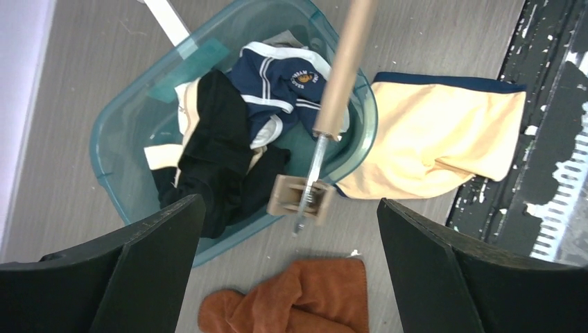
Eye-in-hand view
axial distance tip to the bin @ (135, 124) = 252 millimeters
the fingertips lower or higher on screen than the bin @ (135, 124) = Lower
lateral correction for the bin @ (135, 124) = Left
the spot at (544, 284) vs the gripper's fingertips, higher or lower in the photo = Lower
